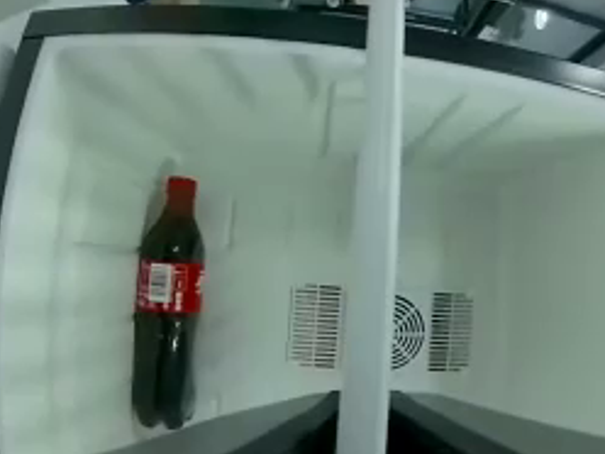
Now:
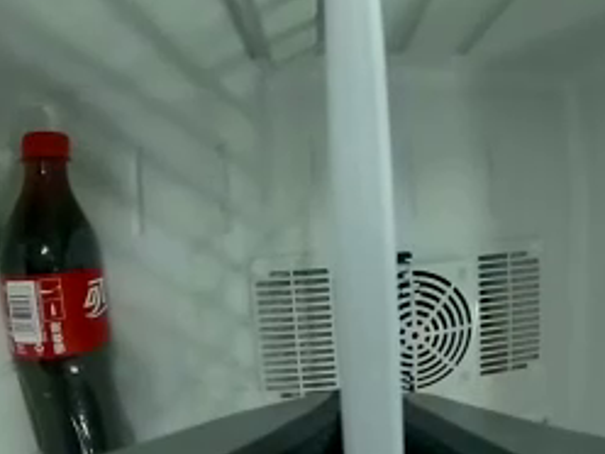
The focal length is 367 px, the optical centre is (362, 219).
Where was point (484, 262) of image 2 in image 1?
[437, 297]
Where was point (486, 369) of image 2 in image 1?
[432, 367]
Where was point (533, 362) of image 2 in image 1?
[463, 367]
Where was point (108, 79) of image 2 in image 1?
[227, 152]
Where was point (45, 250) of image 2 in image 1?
[176, 248]
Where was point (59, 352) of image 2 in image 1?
[177, 310]
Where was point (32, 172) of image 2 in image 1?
[172, 199]
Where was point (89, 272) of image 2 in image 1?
[199, 265]
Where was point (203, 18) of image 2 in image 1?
[299, 140]
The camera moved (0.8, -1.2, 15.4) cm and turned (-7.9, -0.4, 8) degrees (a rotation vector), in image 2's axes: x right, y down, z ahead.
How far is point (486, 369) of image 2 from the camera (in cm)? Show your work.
In image 1: (432, 367)
Lens distortion: too large to triangulate
Depth ≈ 23.6 cm
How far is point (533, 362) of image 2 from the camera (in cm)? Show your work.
In image 1: (463, 367)
Lens distortion: too large to triangulate
Depth ≈ 24.0 cm
